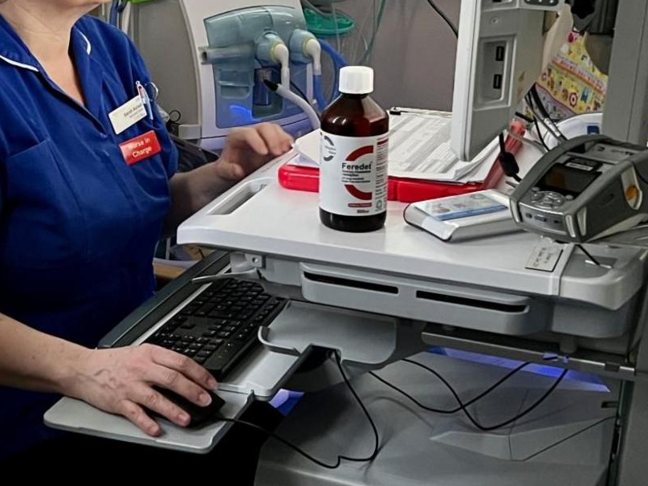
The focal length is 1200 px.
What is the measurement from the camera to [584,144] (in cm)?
118

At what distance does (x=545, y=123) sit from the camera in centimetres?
159

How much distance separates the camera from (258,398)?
1.17 meters

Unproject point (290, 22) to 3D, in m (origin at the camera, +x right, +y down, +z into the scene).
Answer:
(-0.07, -0.47, 2.55)

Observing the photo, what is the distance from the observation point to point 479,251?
3.61ft

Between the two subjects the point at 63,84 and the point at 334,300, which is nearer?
the point at 334,300

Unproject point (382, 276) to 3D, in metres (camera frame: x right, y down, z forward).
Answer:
(0.05, 0.03, 1.10)

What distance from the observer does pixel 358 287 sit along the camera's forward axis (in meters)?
1.11

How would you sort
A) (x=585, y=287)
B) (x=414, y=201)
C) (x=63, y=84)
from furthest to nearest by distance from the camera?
(x=63, y=84) > (x=414, y=201) > (x=585, y=287)

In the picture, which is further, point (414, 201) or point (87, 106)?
point (87, 106)

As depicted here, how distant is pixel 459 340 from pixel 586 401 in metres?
0.35

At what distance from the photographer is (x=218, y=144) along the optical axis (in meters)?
2.49

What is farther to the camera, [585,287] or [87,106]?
[87,106]

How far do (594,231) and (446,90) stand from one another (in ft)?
8.48

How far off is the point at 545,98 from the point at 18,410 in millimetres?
1345

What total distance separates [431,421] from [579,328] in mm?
315

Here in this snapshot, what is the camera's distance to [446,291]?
1079 millimetres

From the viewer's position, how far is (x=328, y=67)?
2797 millimetres

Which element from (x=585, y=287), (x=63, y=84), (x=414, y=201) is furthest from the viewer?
(x=63, y=84)

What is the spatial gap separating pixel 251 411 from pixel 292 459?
1.08ft

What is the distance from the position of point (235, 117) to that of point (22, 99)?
1084 mm

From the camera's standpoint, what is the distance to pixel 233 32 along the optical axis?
2433mm

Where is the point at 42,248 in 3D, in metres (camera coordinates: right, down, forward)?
(-0.34, 0.01, 1.42)
